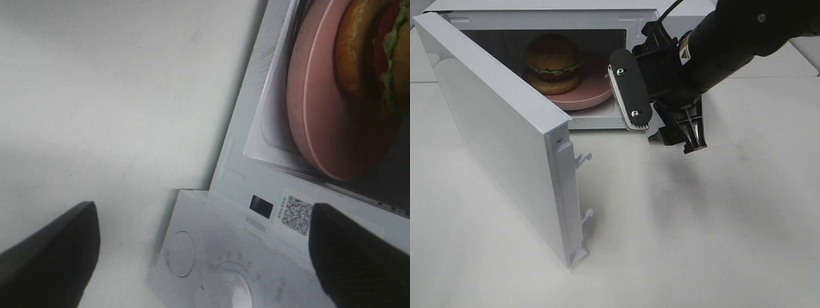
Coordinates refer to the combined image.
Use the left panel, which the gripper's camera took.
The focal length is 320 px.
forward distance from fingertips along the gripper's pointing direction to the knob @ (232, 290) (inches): 2.4
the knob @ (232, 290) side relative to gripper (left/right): right
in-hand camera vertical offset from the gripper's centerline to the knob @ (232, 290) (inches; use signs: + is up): -3.7
